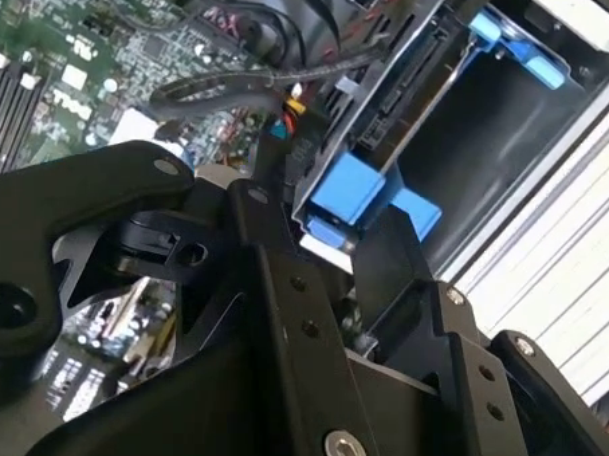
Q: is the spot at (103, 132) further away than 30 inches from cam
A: No
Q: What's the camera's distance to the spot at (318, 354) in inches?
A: 3.1 inches
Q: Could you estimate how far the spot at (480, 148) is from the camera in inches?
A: 10.3 inches
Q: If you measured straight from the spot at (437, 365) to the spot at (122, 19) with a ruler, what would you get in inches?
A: 12.0 inches
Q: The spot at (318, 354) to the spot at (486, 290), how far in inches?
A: 14.8 inches
